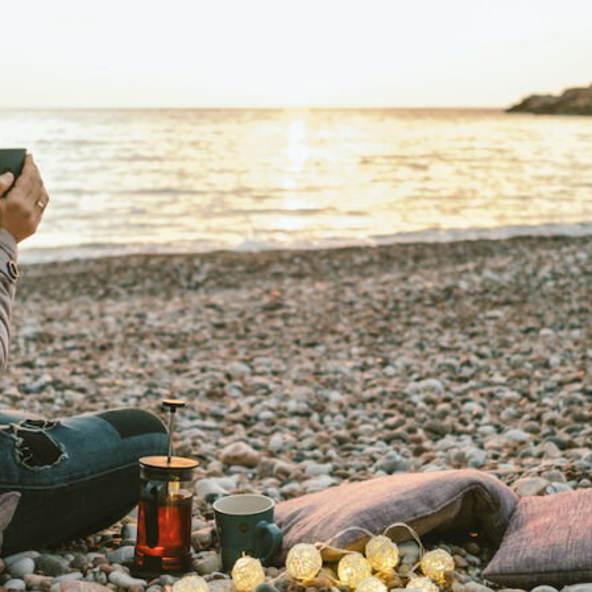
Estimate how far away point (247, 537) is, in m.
3.477
